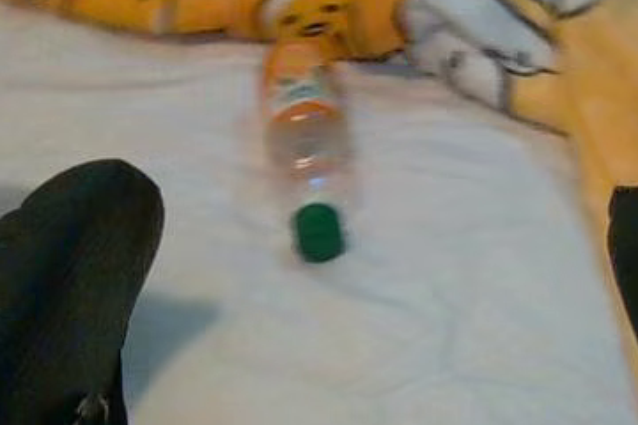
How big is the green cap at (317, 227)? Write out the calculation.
Real span ≈ 3.2 cm
Endpoints: (313, 205), (323, 260)
Span in pixels = sqrt((323 - 313)^2 + (260 - 205)^2) = 56 px
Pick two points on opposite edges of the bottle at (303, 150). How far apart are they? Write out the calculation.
Real span ≈ 5.1 cm
Endpoints: (270, 154), (347, 146)
Span in pixels = sqrt((347 - 270)^2 + (154 - 146)^2) = 77 px
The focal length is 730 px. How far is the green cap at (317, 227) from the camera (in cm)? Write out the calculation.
Depth = focal length * real span / span in pixels = 730 * 3.2 / 56 = 41.7 cm
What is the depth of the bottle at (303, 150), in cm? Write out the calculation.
Depth = focal length * real span / span in pixels = 730 * 5.1 / 77 = 48.4 cm
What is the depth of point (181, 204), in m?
0.47
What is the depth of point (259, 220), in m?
0.45
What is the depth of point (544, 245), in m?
0.40
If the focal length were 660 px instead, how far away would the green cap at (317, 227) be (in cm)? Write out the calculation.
Depth = focal length * real span / span in pixels = 660 * 3.2 / 56 = 37.7 cm
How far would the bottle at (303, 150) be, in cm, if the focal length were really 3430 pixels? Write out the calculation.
Depth = focal length * real span / span in pixels = 3430 * 5.1 / 77 = 227.2 cm
